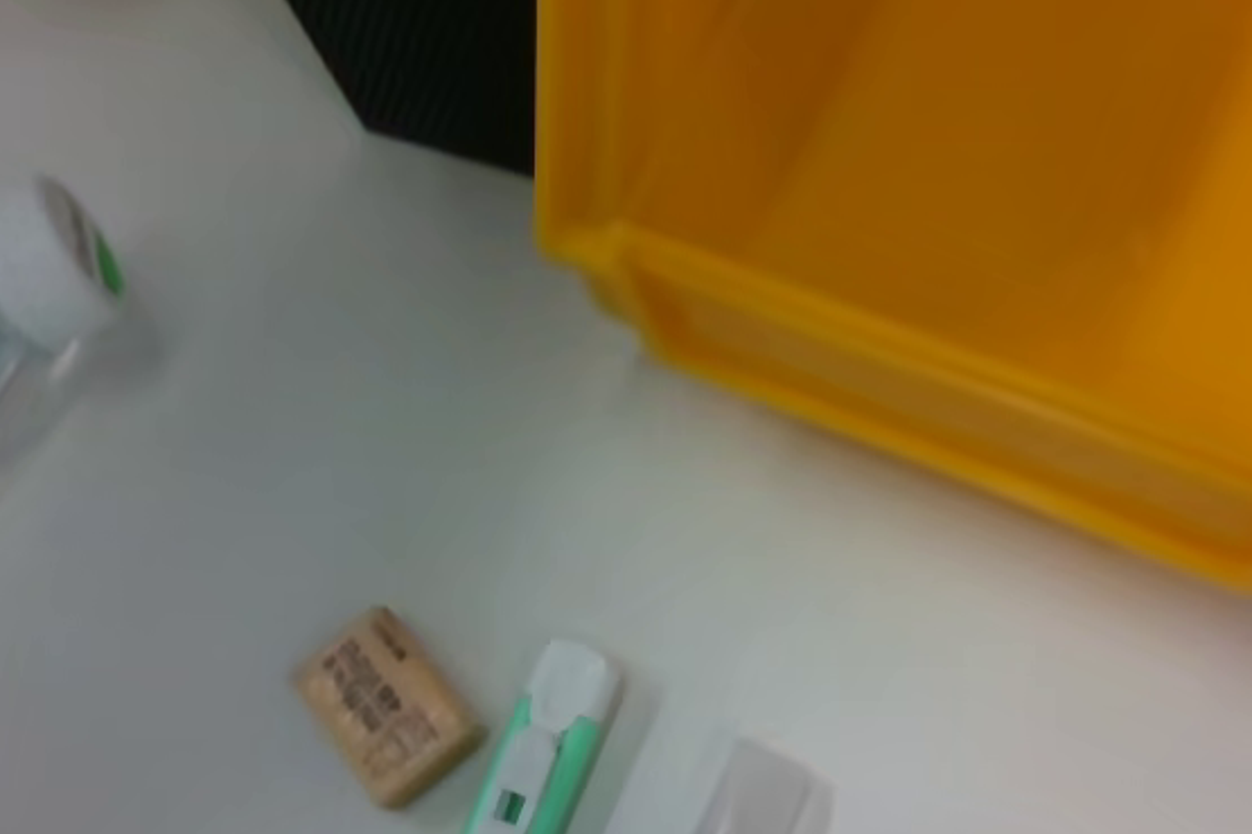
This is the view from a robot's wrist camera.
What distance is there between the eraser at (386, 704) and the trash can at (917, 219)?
About 13.9 centimetres apart.
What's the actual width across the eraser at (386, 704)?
It's about 2.2 centimetres across.
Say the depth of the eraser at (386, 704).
It's about 24.6 centimetres away.
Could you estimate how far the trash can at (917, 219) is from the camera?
Roughly 27.2 centimetres.
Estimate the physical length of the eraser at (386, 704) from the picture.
Roughly 3.2 centimetres at its longest.
